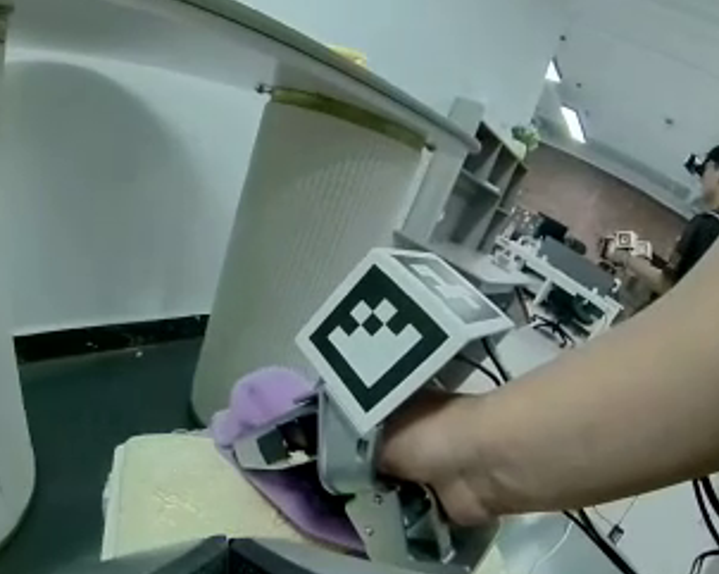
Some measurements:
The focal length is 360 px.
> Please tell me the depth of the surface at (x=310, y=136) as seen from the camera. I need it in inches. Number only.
21.0
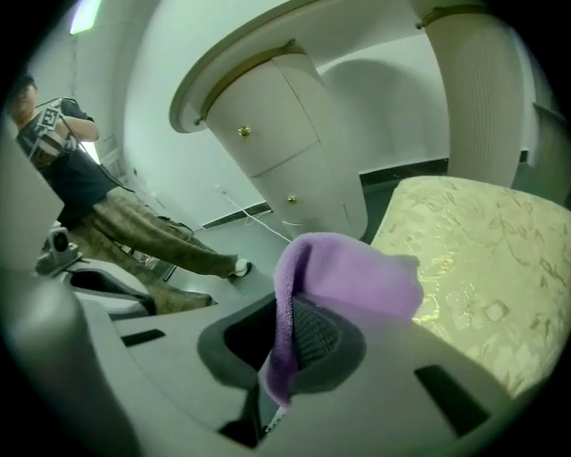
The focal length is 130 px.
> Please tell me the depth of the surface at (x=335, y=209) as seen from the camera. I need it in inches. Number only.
16.6
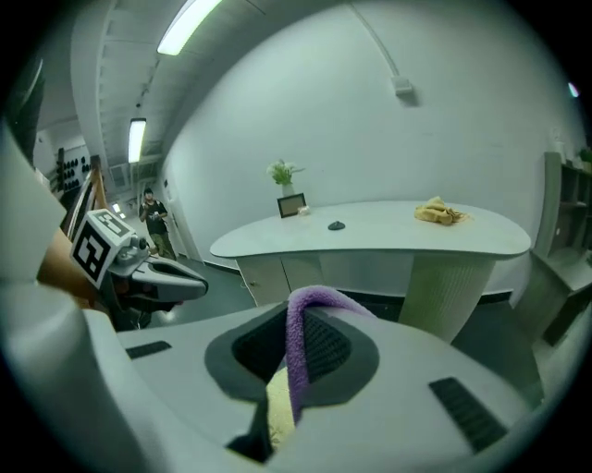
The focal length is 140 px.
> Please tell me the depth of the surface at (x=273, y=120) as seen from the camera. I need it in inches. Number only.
30.8
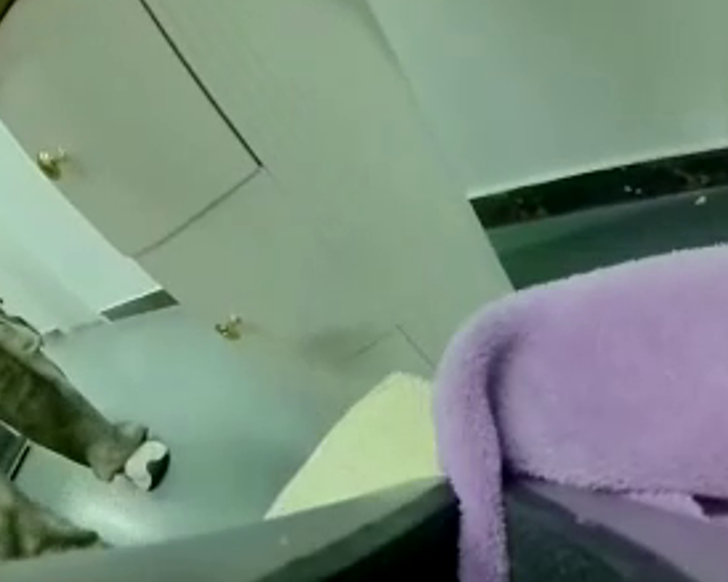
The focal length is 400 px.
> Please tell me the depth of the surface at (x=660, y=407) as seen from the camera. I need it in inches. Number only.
3.0
